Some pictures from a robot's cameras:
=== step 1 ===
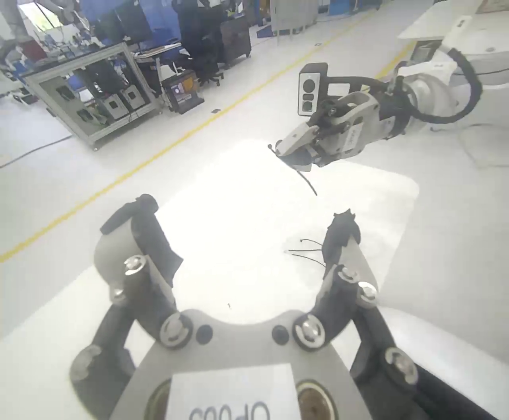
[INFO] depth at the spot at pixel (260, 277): 38.5cm
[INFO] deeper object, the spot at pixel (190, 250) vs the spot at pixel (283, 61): the spot at pixel (283, 61)
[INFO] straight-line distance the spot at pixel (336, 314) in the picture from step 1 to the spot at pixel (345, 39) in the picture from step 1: 486.8cm
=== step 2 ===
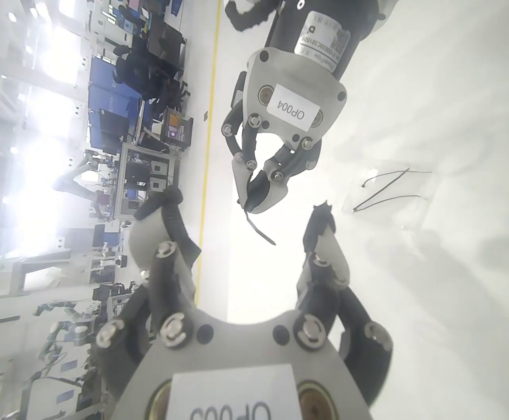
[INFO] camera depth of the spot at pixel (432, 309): 24.4cm
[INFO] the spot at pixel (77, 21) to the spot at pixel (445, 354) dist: 606.6cm
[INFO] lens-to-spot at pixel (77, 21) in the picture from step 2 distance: 342.4cm
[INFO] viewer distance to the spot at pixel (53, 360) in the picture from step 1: 36.1cm
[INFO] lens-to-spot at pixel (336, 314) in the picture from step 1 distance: 7.0cm
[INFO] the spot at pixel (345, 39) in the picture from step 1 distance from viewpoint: 328.4cm
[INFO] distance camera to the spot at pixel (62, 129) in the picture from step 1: 325.9cm
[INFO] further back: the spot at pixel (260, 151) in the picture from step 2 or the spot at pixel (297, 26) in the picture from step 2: the spot at pixel (260, 151) in the picture from step 2
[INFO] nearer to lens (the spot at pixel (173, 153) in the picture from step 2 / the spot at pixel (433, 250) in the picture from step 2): the spot at pixel (433, 250) in the picture from step 2
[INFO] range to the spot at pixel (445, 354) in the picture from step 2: 23.2cm
